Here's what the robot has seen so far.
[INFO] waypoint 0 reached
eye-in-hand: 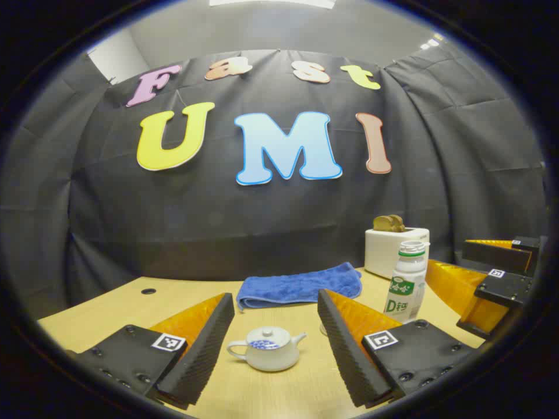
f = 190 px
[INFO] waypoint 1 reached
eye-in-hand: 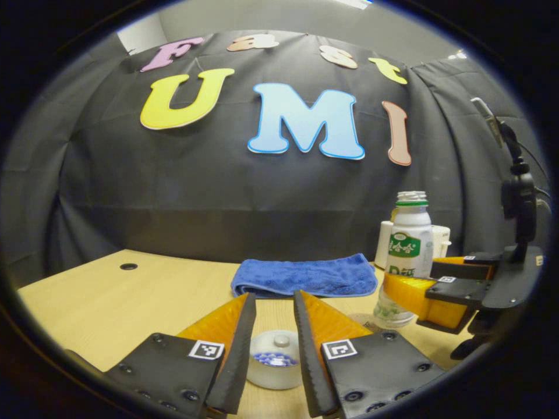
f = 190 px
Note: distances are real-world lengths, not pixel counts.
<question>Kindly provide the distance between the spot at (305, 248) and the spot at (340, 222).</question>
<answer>Looks like 15.2 centimeters.</answer>
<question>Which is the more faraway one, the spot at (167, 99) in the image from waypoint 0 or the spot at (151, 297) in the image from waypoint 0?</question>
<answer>Looks like the spot at (167, 99) in the image from waypoint 0.</answer>
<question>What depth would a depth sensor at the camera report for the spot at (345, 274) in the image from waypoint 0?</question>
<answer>About 52.2 centimeters from the camera.</answer>
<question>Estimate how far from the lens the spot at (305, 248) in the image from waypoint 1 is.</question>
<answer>Depth: 59.1 centimeters.</answer>
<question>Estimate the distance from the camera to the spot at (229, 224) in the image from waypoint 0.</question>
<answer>Looks like 64.3 centimeters.</answer>
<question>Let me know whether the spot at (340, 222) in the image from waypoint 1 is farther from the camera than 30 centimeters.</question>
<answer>yes</answer>
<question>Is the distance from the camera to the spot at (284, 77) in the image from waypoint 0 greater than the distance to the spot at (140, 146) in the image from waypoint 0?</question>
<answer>yes</answer>
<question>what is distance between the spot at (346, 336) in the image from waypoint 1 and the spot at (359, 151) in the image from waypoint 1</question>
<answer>65.3 centimeters</answer>
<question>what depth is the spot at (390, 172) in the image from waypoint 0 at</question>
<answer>Estimated at 71.3 centimeters.</answer>
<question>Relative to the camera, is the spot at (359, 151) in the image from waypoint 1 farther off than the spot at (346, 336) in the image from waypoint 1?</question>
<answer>yes</answer>
